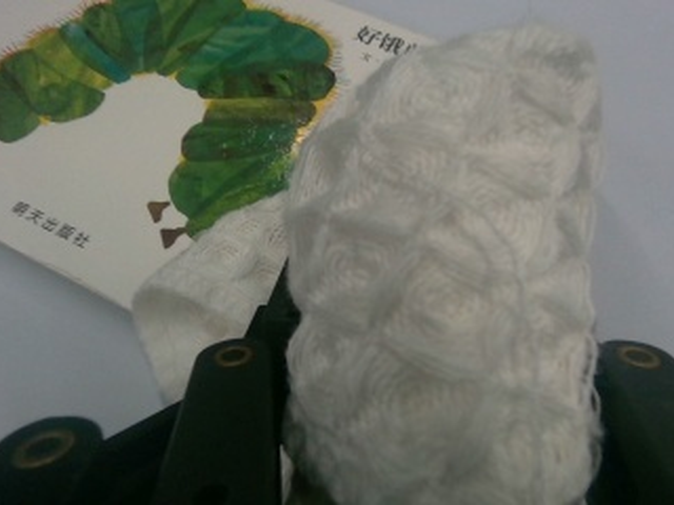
Which one is more distant from the lens: the white knitted cloth located at (x=441, y=285) or the surface at (x=62, y=331)?
the surface at (x=62, y=331)
is the surface at (x=62, y=38) closer than 0.27 m to the camera
yes
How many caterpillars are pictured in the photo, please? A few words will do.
Just one caterpillar.
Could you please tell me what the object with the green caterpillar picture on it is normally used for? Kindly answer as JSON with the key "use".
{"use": "reading"}
Give the depth of the surface at (x=131, y=144) relative to the camera.
roughly 0.143 m
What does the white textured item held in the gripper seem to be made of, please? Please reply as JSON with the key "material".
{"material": "woven or knitted fabric"}
